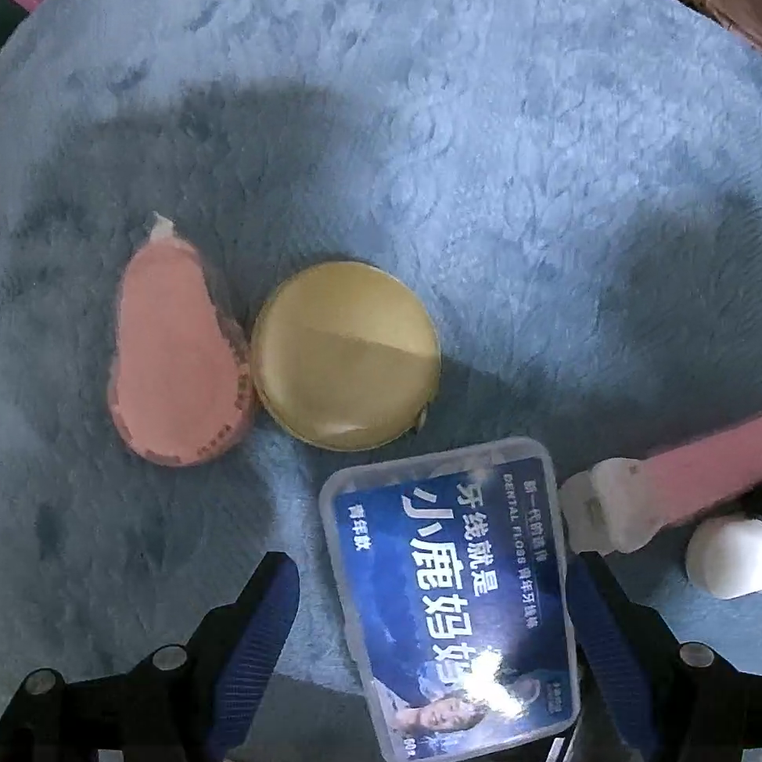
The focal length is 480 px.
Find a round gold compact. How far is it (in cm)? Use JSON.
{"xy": [346, 356], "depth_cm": 12.1}
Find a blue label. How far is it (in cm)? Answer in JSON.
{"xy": [458, 610], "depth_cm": 10.9}
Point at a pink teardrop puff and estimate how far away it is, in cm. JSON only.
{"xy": [177, 360], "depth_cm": 11.8}
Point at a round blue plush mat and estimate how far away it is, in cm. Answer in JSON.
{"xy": [505, 149], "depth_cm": 14.2}
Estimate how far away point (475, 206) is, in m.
0.141
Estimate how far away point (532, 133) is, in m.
0.144
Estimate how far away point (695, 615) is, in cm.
15.1
